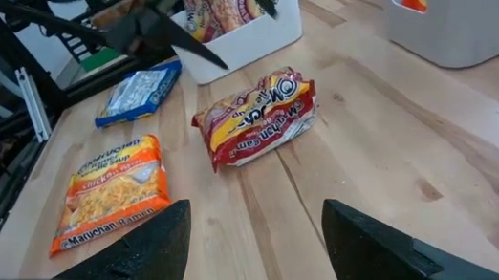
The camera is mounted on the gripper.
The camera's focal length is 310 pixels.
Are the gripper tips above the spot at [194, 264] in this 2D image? Yes.
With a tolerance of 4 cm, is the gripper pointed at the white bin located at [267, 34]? No.
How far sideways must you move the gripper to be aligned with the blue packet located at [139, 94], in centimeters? Just about 16.1 cm left.
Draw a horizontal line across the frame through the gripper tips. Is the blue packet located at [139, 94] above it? Yes.
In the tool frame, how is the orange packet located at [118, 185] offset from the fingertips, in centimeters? Go 13.0 cm left, 7.9 cm down and 19.4 cm forward.
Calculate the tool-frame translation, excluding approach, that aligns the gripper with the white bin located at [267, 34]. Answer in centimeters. The sideways and vertical offset from the gripper's axis to the white bin located at [267, 34] is 3.5 cm right and 7.1 cm up.
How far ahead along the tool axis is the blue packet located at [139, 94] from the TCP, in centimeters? Roughly 40.0 cm.
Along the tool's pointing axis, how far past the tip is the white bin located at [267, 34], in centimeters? I'd say 38.1 cm.
